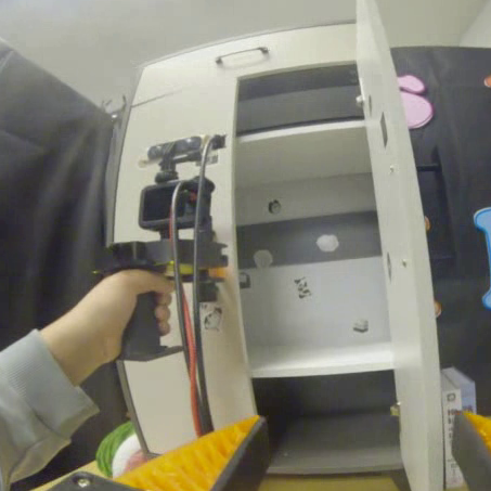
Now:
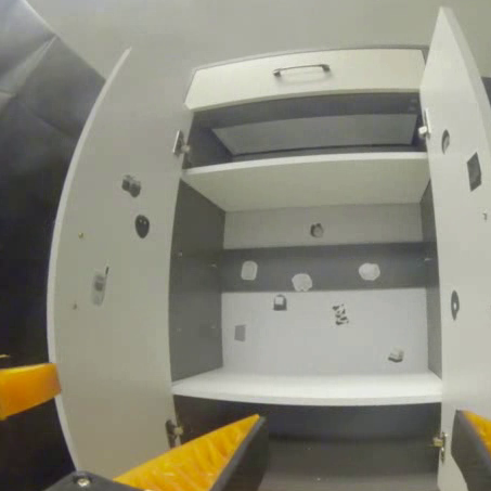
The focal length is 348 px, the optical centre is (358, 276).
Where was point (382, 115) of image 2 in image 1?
[324, 89]
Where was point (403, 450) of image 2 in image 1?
[374, 422]
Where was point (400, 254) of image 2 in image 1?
[358, 223]
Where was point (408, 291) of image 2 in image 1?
[367, 260]
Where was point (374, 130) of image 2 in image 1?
[319, 105]
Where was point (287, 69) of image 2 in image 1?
[228, 56]
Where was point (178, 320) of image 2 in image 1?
hidden
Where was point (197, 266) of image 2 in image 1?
hidden
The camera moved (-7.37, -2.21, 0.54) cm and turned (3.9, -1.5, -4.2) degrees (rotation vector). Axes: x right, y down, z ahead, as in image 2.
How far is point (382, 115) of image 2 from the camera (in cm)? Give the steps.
Same point in image 1: (324, 89)
Lens distortion: too large to triangulate
Estimated depth ≈ 67.2 cm
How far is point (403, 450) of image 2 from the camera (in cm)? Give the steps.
Same point in image 1: (374, 422)
Lens distortion: too large to triangulate
Estimated depth ≈ 71.2 cm
